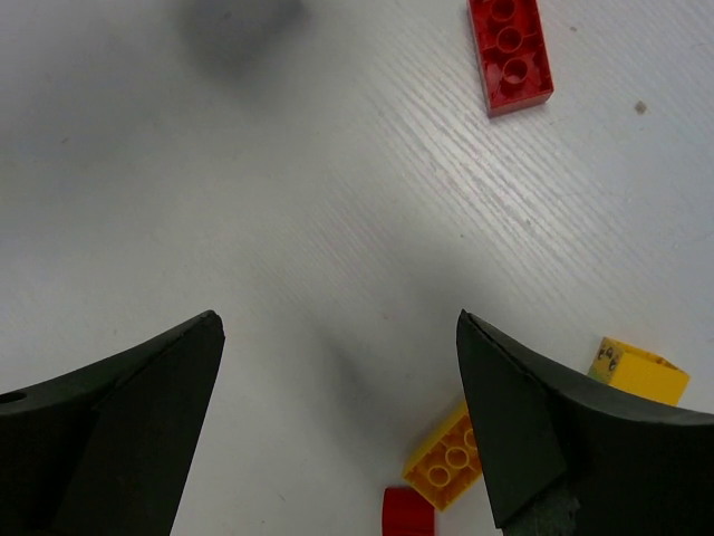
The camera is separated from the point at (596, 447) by 6.3 cm.
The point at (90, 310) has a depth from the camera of 32.6 cm.
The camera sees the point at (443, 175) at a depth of 25.6 cm.
